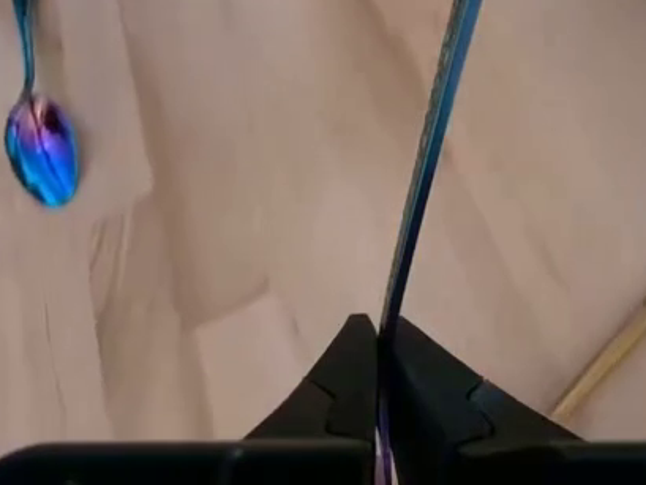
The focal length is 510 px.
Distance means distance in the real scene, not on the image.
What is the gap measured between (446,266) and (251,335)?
0.281 ft

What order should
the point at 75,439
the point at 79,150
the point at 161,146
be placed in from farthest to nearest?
the point at 79,150, the point at 161,146, the point at 75,439

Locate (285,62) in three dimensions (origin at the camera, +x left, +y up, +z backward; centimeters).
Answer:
(1.9, 9.0, -25.7)

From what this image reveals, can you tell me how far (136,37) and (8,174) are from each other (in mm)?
112

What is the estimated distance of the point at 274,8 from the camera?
0.272 m

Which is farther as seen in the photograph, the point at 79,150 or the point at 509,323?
the point at 79,150

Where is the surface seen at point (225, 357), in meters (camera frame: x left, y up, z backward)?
(0.041, -0.049, -0.219)

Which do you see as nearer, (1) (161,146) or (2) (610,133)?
(2) (610,133)

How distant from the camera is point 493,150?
20.3 cm

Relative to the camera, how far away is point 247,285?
0.226m

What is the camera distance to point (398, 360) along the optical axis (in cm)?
8.5

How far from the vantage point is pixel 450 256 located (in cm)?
19.6

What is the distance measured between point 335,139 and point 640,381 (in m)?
0.151

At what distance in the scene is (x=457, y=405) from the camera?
0.067m

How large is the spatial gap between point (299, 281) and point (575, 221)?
110 millimetres

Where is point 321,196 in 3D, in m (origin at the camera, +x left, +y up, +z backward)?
(0.001, 0.020, -0.225)

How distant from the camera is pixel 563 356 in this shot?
0.172 meters

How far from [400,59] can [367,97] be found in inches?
0.91

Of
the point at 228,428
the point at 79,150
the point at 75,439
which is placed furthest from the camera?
the point at 79,150

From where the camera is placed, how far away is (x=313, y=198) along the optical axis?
0.226m

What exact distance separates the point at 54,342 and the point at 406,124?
7.87 inches

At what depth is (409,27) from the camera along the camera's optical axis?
23.6 centimetres
